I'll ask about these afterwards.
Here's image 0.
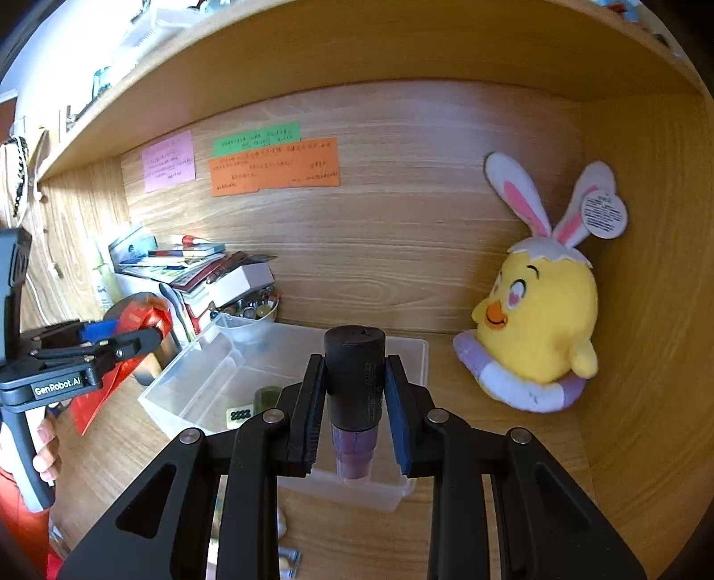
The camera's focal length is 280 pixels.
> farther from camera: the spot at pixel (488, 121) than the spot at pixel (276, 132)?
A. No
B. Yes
A.
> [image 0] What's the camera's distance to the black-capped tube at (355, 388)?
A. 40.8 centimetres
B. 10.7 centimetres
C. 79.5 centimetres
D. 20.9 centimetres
B.
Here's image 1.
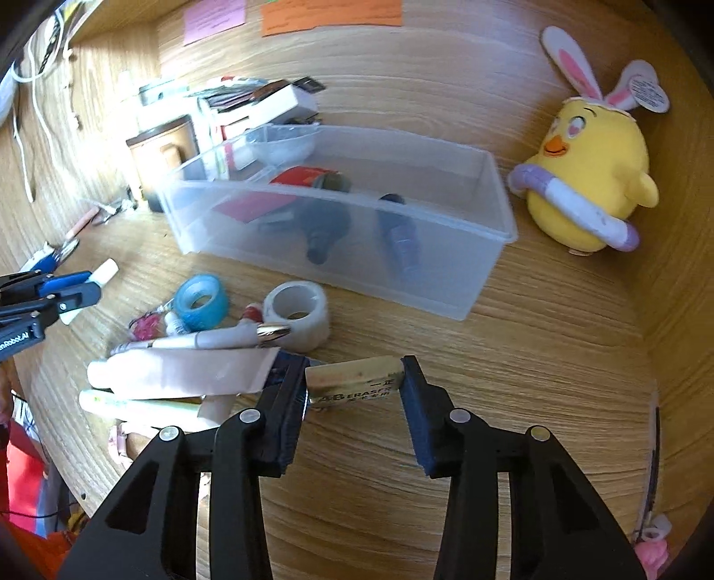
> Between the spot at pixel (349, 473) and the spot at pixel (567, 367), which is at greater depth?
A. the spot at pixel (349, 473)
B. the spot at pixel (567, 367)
B.
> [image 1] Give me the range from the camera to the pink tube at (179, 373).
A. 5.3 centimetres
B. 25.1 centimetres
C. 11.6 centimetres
C.
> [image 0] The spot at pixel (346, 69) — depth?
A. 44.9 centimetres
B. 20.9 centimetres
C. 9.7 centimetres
B.
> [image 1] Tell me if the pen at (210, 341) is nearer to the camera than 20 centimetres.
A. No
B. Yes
B.
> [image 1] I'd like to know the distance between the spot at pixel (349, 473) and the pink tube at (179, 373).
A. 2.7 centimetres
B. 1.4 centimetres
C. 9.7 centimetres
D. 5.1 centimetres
C.
